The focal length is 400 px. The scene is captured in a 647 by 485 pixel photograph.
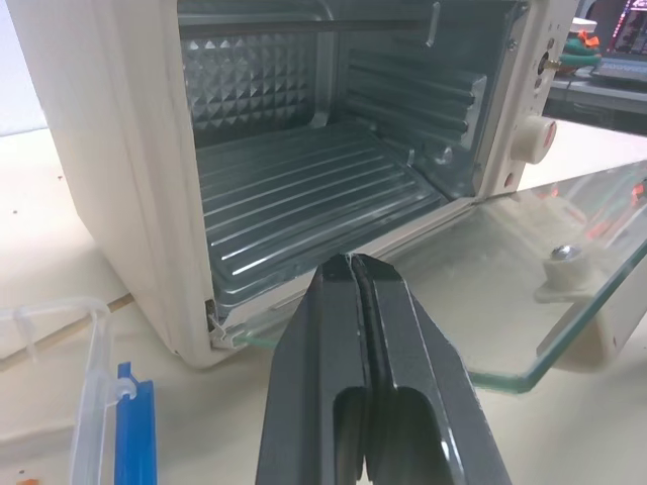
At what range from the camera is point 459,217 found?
0.319 m

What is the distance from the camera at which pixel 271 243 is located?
272mm

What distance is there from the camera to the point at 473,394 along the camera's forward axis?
62 millimetres

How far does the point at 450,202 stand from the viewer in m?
0.342

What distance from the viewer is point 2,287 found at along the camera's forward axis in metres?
0.267

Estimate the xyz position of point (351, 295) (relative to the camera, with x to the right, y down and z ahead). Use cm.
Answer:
(0.5, 1.0, 7.5)

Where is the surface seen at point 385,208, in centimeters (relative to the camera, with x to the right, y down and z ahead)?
(5.1, -2.9, 32.7)

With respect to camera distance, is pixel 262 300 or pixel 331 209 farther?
pixel 331 209

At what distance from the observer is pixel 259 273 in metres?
0.250

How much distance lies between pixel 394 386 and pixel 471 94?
316mm

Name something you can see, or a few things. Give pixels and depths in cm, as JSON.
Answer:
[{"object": "food container", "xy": [126, 413], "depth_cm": 19.0}]

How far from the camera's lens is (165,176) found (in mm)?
157

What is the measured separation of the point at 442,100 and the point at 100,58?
277 mm

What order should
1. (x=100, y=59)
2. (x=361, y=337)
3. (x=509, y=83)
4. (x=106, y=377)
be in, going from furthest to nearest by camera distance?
(x=509, y=83) → (x=106, y=377) → (x=100, y=59) → (x=361, y=337)

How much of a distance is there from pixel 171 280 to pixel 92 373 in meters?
0.077

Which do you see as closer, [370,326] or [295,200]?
[370,326]

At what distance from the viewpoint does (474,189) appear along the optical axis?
0.340 meters

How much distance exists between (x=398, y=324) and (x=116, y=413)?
0.589 ft
